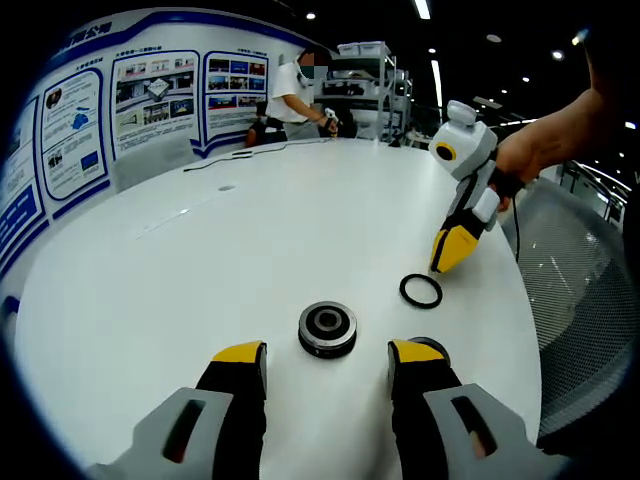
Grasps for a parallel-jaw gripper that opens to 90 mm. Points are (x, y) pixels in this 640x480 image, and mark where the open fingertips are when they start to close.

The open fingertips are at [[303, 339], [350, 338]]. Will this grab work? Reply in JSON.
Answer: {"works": false, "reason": "too_narrow"}

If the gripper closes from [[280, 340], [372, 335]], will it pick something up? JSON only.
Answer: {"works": true}

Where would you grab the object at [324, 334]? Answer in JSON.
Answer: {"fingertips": [[286, 329], [368, 334]]}

